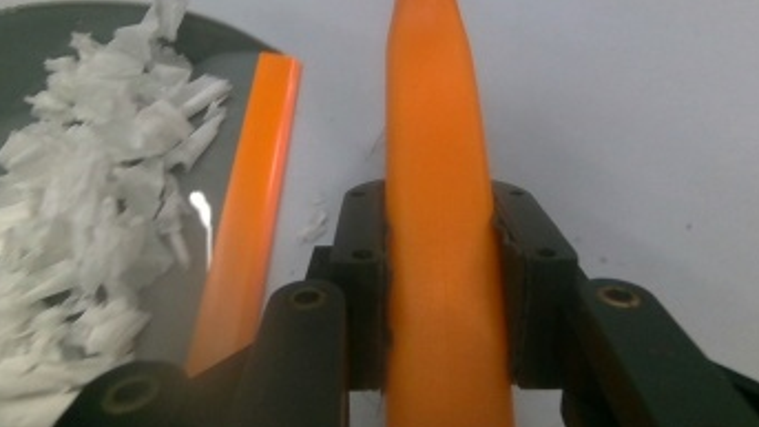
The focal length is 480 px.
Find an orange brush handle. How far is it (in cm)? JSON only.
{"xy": [448, 366], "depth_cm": 7.8}
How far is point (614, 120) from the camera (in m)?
0.195
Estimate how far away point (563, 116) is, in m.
0.196
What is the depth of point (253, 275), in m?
0.155
